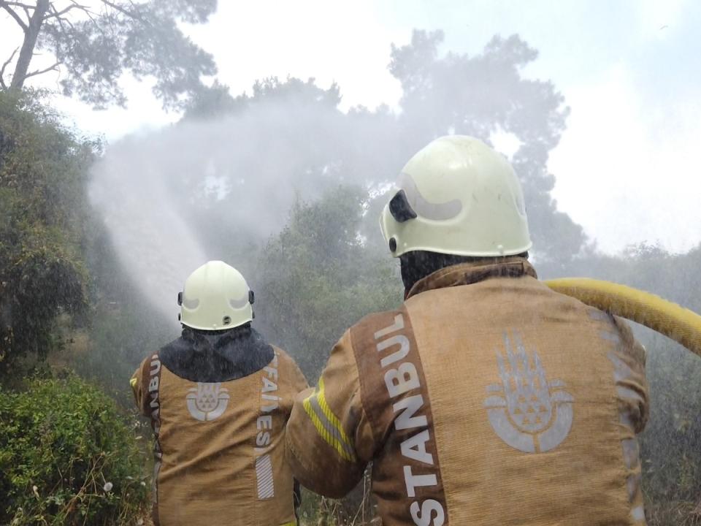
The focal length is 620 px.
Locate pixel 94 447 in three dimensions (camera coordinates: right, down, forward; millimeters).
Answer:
(-2295, 1654, 5482)

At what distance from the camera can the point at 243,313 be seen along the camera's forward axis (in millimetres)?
3630

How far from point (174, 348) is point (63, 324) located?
737 cm

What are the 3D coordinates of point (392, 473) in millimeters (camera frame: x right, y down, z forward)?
(97, 494, 1474)

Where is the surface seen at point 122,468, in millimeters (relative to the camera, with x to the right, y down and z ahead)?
(-2114, 1905, 5676)

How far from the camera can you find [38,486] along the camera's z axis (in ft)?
16.9

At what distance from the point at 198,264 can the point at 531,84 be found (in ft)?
34.3

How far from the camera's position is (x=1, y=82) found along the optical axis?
12.7 meters

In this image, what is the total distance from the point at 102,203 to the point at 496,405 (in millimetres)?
12243

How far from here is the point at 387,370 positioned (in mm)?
1447

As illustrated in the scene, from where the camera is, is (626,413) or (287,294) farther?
(287,294)

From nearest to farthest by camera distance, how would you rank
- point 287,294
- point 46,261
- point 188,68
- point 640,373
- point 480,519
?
point 480,519 → point 640,373 → point 46,261 → point 287,294 → point 188,68

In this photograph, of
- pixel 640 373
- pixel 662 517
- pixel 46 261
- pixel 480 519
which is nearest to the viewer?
pixel 480 519

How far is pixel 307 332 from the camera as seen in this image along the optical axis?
9268mm

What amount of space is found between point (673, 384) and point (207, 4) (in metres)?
13.7

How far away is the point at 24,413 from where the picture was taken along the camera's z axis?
546 cm

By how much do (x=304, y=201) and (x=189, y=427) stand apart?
1096cm

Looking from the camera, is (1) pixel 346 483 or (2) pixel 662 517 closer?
(1) pixel 346 483

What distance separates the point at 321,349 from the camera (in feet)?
29.2

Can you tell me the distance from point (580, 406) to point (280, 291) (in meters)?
9.16

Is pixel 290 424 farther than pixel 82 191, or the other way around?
pixel 82 191

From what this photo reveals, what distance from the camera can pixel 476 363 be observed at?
141cm

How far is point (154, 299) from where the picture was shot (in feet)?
41.5
